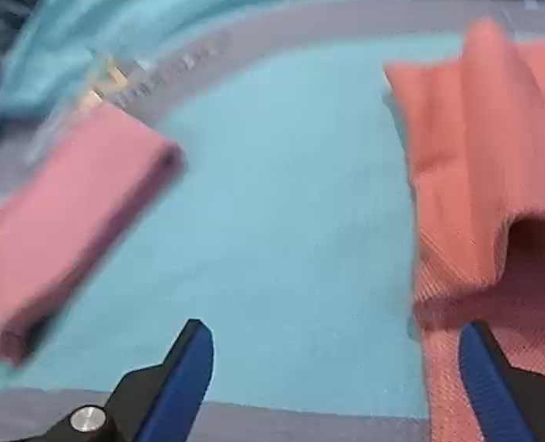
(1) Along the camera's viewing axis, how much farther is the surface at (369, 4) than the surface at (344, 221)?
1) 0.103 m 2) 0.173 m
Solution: 2
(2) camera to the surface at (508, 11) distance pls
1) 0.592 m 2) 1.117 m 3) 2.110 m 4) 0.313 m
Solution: 4
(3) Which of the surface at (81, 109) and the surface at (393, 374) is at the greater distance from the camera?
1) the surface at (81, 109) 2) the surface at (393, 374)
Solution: 1
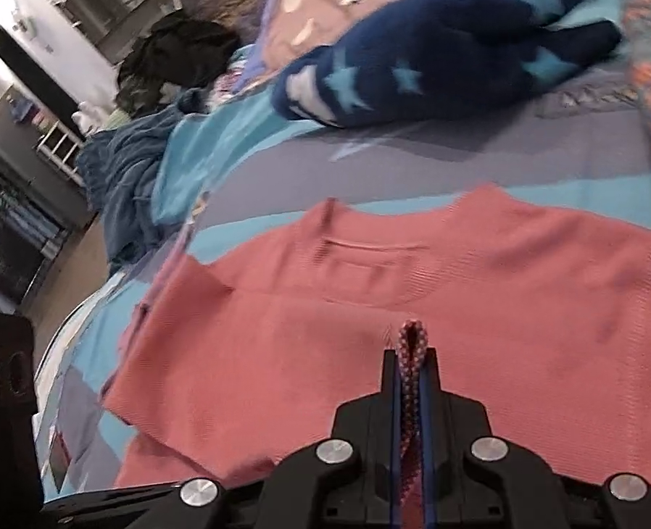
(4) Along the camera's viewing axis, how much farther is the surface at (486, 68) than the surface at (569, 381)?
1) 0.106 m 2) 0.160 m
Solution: 1
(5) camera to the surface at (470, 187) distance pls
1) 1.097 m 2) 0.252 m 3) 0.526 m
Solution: 2
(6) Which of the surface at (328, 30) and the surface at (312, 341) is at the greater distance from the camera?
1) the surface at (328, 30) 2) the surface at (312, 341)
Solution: 1
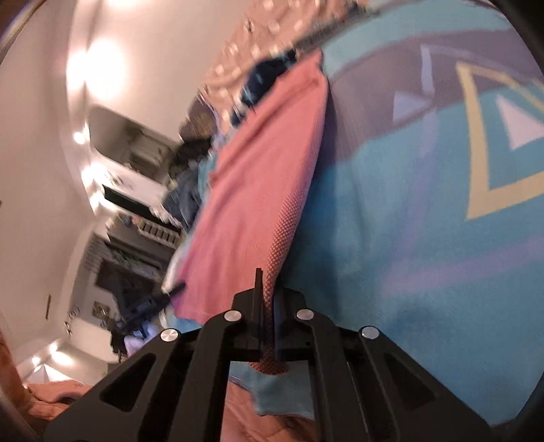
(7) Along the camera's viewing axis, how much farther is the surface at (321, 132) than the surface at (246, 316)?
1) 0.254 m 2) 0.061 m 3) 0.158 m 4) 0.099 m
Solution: 4
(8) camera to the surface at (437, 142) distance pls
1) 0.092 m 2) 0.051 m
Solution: 1
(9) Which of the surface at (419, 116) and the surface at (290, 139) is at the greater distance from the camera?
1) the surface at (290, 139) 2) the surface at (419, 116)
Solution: 1
